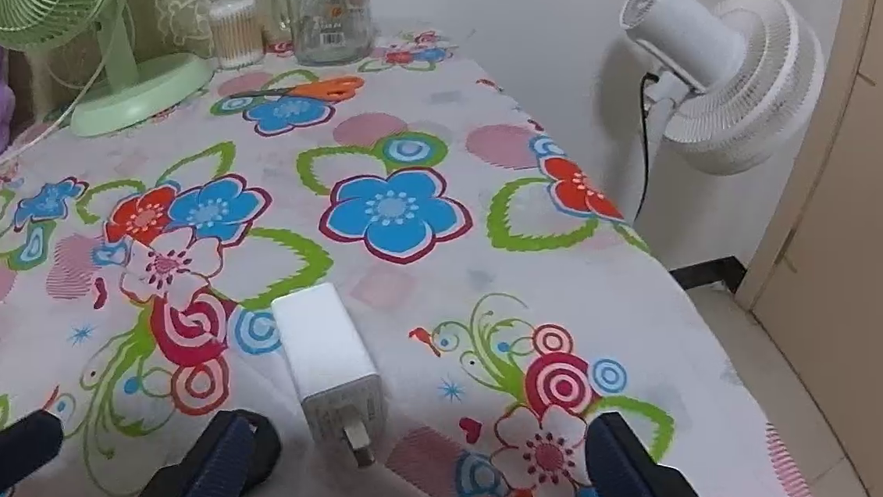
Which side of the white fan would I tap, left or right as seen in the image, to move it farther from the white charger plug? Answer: Left.
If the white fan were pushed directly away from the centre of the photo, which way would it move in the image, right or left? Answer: Right.
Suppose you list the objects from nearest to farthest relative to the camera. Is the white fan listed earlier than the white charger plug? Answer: No.
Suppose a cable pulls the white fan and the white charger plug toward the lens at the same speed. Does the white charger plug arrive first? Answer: Yes.
